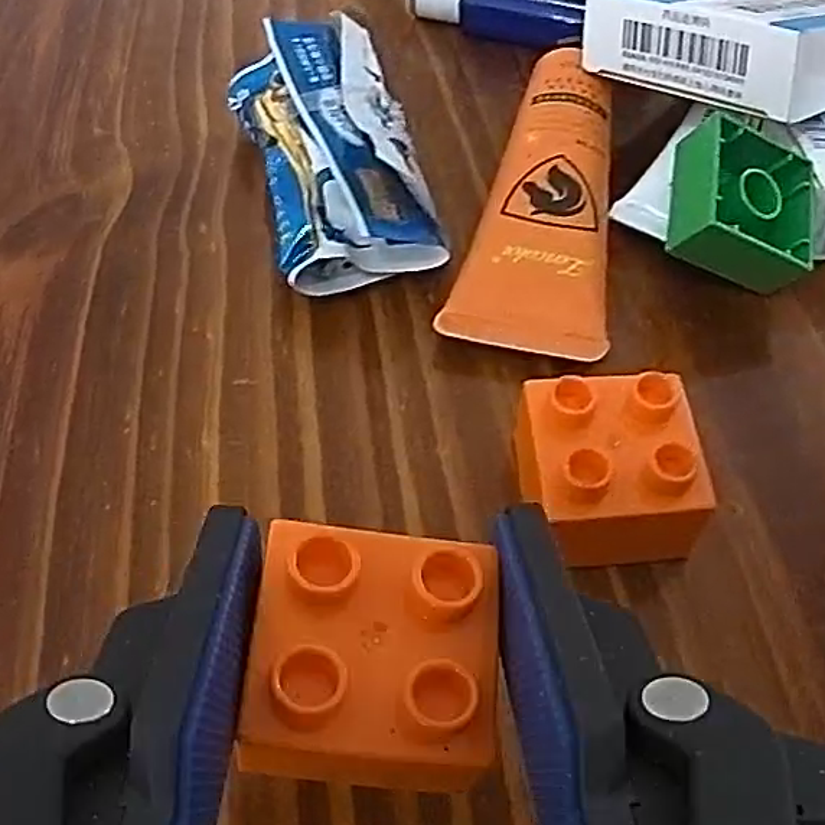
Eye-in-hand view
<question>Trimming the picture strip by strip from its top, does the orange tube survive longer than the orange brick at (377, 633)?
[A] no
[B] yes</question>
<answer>[A]</answer>
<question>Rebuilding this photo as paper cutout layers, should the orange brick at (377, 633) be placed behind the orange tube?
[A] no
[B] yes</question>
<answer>[A]</answer>
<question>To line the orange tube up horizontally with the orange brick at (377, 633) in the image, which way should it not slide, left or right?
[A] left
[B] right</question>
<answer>[B]</answer>
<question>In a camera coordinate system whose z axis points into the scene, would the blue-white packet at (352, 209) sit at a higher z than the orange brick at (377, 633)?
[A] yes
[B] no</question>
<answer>[A]</answer>
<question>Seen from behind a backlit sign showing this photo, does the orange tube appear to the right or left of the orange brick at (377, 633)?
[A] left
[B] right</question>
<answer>[A]</answer>
